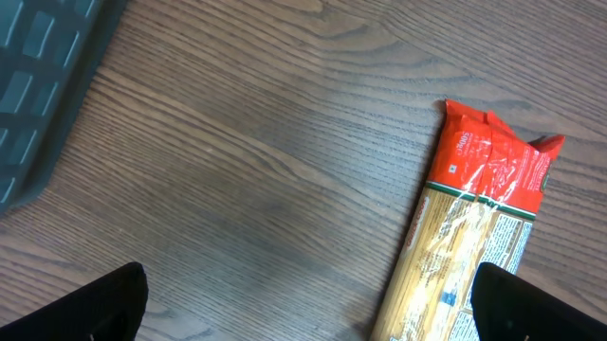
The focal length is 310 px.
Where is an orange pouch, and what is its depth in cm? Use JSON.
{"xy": [486, 184], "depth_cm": 22.1}
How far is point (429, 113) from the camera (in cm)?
25.2
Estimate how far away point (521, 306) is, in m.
0.07
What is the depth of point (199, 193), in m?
0.26
